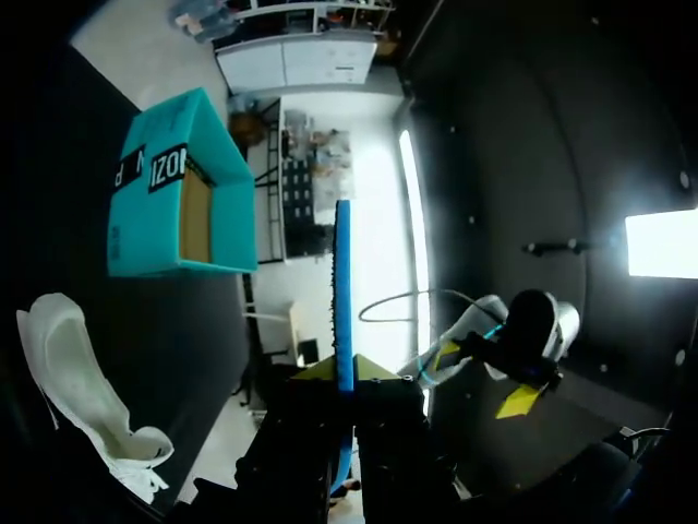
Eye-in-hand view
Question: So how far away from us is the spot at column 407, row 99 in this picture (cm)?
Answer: ~271.2 cm

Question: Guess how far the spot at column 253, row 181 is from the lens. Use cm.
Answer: ~60.7 cm

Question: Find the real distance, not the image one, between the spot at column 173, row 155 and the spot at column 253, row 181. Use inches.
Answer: ~16.4 in

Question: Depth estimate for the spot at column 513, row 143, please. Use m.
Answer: ~1.863 m

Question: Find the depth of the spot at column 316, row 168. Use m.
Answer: ~2.997 m

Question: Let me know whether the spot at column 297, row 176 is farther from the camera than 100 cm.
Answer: yes

